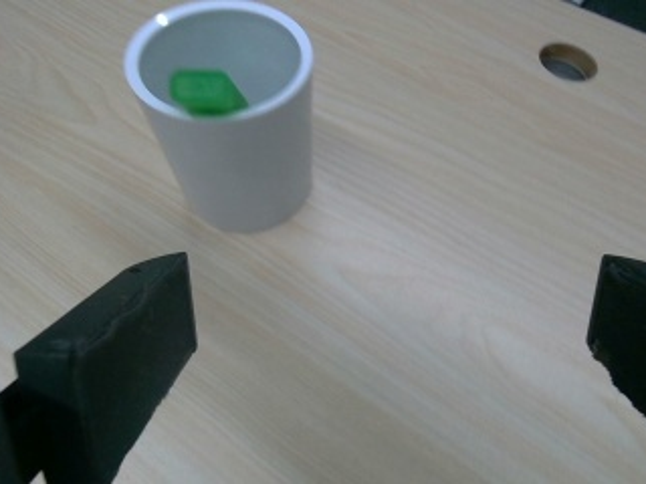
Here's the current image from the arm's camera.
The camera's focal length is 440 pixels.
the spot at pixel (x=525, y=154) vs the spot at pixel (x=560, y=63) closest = The spot at pixel (x=525, y=154)
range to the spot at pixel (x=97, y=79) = 33.5 cm
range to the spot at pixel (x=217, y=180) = 22.4 cm
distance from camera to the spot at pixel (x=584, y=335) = 24.0 cm
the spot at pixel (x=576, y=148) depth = 30.9 cm
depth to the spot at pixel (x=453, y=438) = 21.5 cm
